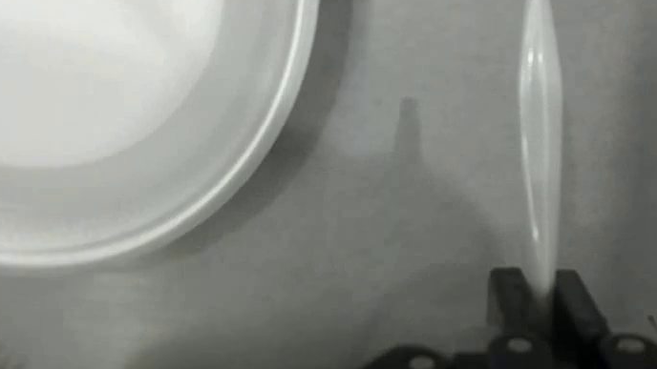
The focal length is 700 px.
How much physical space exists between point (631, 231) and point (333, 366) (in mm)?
133

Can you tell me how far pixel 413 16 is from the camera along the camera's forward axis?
0.245m

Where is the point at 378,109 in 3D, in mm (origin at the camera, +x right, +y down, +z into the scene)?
(19, -27, 256)

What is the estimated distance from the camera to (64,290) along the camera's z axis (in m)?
0.295

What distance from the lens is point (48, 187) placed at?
0.906 ft

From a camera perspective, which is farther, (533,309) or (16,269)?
(16,269)

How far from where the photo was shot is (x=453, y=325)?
281 millimetres

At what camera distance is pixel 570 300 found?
0.144 meters

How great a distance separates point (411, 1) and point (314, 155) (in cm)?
6.6

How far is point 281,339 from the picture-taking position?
0.956 feet

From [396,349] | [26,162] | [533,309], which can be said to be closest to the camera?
[396,349]

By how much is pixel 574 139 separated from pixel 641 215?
0.135 ft

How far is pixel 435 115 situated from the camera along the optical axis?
25.5 cm

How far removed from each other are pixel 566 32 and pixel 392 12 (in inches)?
2.41

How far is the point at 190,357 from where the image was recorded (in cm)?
29.9

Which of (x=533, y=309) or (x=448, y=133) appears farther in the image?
(x=448, y=133)

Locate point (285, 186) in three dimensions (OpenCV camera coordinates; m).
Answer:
(-0.016, 0.001, 0.270)

